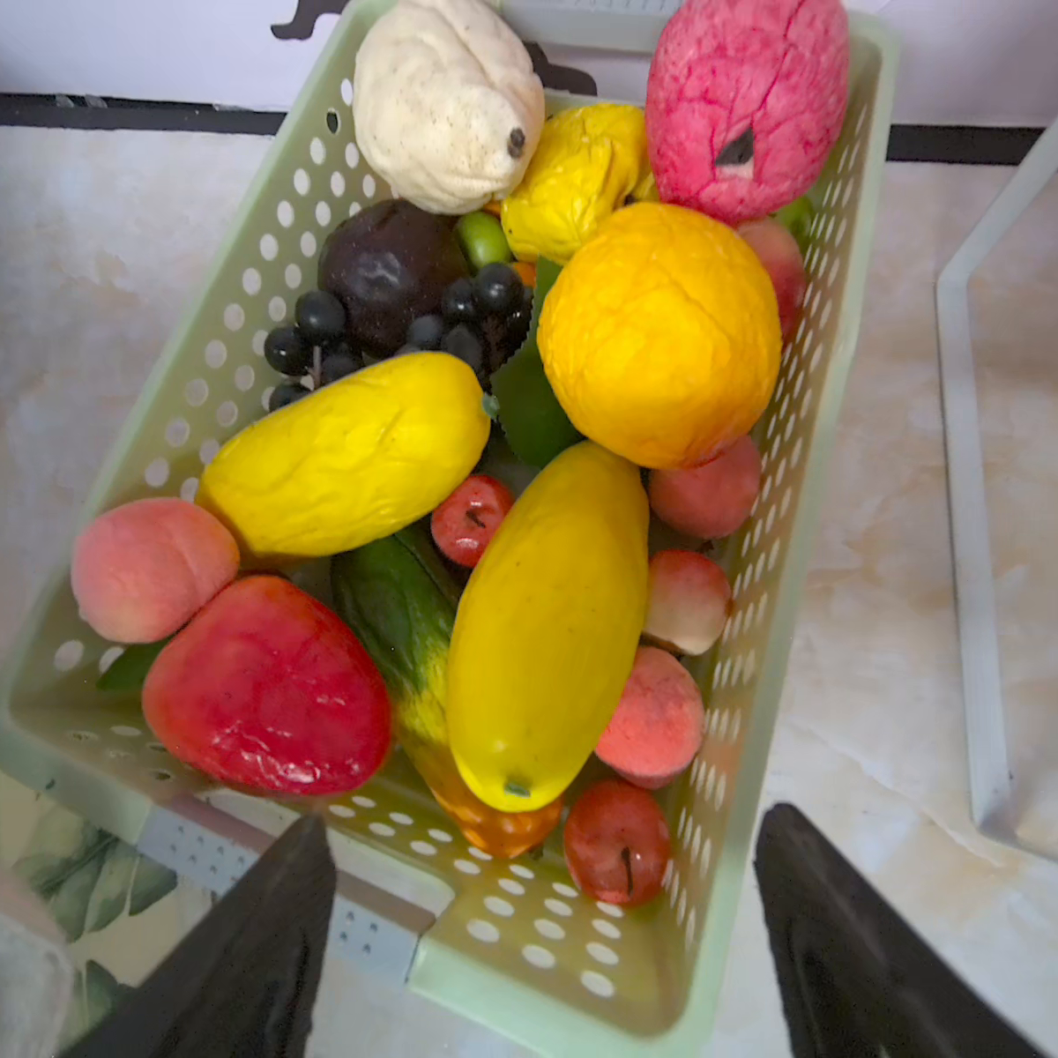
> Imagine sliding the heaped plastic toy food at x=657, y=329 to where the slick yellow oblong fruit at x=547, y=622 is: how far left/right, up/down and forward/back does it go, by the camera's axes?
Left 3.0 cm, then down 7.4 cm, then back 0.4 cm
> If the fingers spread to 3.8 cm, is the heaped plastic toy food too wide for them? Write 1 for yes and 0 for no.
1
